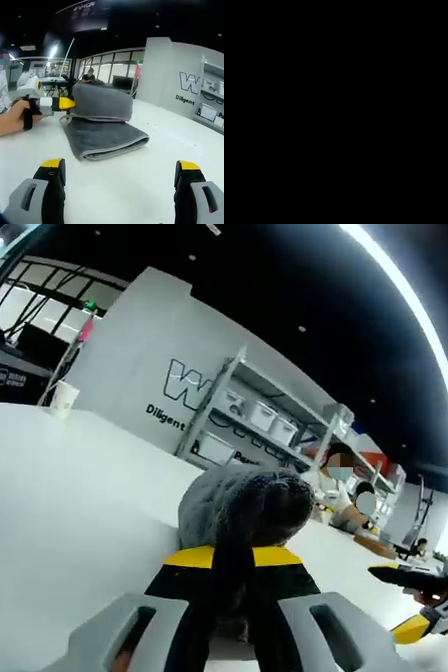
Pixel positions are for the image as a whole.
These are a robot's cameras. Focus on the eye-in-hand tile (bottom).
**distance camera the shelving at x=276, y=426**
2.31 m.

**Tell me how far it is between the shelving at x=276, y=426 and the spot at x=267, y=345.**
About 1.40 m.

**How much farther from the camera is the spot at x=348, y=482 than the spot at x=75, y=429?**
Just about 2.47 m.

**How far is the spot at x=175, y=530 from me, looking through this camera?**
0.26 m from the camera.

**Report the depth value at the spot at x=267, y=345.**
Approximately 2.87 m.

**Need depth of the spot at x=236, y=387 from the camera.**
Depth: 2.73 m.

